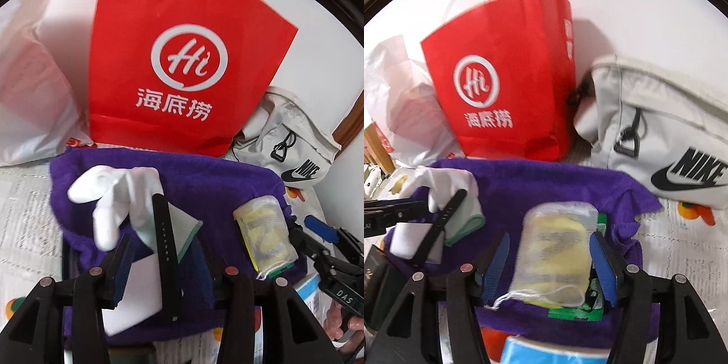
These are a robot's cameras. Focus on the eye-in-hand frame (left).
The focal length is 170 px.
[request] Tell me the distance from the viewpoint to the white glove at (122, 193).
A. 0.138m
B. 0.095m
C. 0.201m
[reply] A. 0.138m
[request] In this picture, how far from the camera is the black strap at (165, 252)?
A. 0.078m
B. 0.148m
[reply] B. 0.148m
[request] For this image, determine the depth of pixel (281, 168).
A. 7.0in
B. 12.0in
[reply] B. 12.0in
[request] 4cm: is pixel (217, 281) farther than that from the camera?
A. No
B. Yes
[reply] B. Yes
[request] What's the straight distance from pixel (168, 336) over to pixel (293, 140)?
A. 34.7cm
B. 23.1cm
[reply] A. 34.7cm
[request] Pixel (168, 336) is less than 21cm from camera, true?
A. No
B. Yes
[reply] B. Yes
